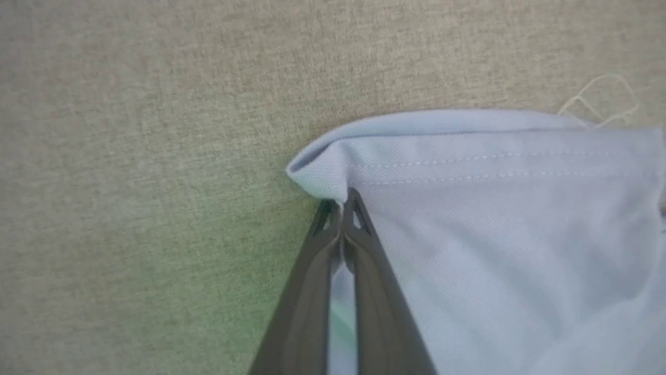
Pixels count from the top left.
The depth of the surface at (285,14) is 0.09 m.
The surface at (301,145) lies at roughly 0.10 m from the camera.
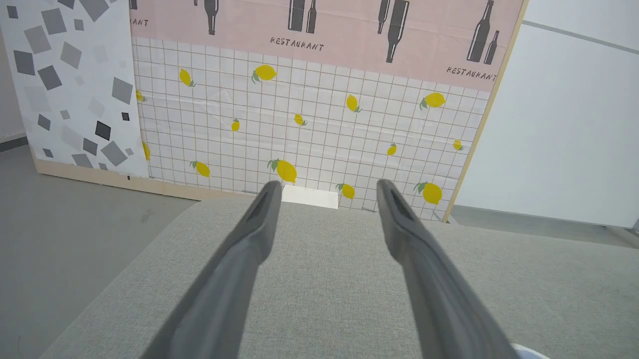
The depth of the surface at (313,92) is 0.80 m.
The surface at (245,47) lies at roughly 0.76 m from the camera.
